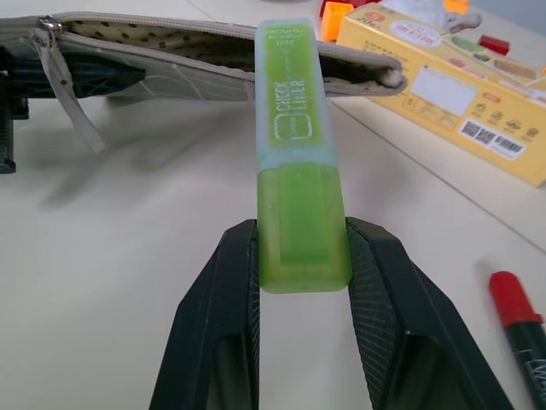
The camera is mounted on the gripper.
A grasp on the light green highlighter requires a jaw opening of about 2.4 centimeters.
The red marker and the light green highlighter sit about 16.9 centimeters from each other.
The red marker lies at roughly 18.5 centimeters from the camera.
